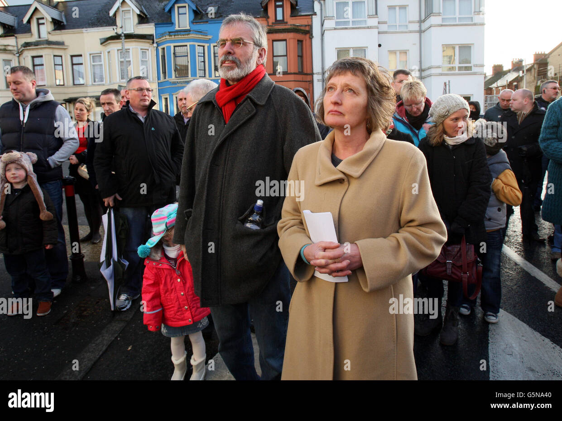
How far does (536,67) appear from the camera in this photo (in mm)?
38537

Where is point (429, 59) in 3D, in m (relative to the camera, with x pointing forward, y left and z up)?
(28.64, -10.44, 10.57)

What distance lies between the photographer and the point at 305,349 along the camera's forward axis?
2.00 meters

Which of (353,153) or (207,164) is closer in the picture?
(353,153)

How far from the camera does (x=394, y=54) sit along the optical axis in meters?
29.9

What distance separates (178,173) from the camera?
16.1ft

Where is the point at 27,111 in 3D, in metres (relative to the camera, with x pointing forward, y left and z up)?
(4.75, 2.95, 1.16)

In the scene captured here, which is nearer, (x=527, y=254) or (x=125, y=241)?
(x=125, y=241)

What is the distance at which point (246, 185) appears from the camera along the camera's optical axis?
240cm

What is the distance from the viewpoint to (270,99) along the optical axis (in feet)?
8.27

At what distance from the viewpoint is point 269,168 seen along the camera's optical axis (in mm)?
2490

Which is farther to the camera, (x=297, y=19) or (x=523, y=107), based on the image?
(x=297, y=19)

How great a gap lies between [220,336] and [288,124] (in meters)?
1.40

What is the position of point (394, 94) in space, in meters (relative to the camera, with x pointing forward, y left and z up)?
(2.11, -0.59, 0.60)

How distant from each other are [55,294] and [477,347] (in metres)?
4.43

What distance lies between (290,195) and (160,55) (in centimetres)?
3279

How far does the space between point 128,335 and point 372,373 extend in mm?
2737

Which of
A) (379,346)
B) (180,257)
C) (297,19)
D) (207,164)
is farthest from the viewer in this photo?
(297,19)

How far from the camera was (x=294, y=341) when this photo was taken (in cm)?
207

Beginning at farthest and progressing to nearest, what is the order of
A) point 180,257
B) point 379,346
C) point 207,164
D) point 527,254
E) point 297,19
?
point 297,19 > point 527,254 > point 180,257 > point 207,164 > point 379,346

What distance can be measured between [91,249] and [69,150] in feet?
6.75

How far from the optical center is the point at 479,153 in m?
3.48

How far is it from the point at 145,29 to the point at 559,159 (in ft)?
109
